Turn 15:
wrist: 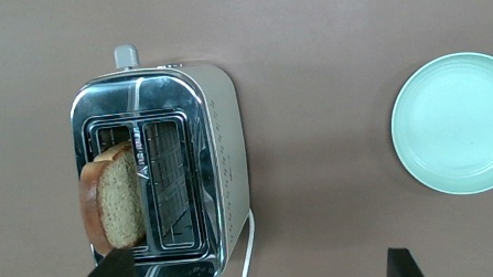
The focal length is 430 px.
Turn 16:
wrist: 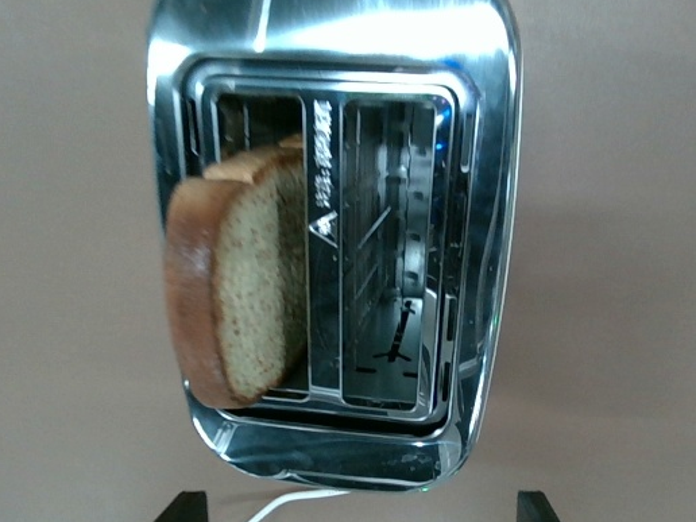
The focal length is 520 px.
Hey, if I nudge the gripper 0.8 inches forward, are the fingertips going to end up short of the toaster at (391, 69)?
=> yes
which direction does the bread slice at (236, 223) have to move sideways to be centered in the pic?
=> right
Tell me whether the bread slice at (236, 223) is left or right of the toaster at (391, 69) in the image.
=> left
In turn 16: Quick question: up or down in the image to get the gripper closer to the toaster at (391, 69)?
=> up
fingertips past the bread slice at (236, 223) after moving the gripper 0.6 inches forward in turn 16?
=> no
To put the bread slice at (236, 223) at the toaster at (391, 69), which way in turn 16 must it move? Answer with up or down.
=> up
